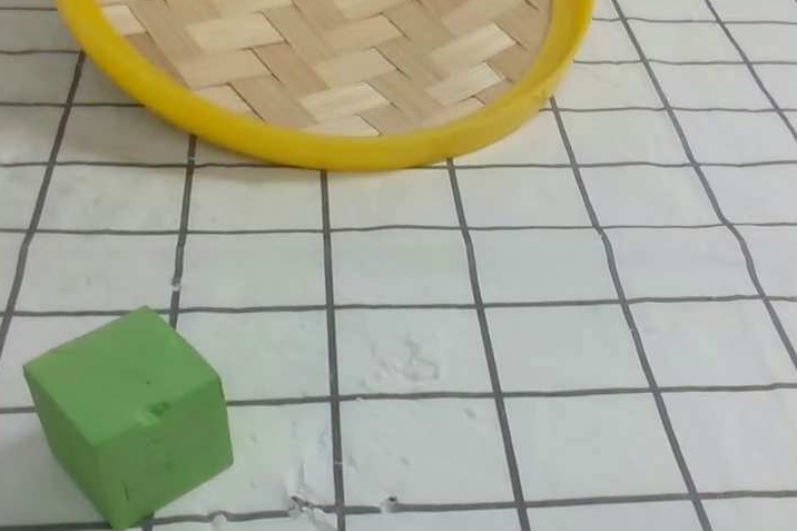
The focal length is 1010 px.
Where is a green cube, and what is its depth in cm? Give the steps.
Position in the image: (127, 416)
Edges: (85, 333), (184, 493)
Size in the image = √((184 - 85)² + (493 - 333)²) = 188 px
Actual size ≈ 4.6 cm
Distance = focal length · actual size / size in the image = 1010 · 4.6 / 188 = 24.7 cm
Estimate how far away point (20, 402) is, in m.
0.28
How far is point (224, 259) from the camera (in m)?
0.33
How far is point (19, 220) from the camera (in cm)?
33.3
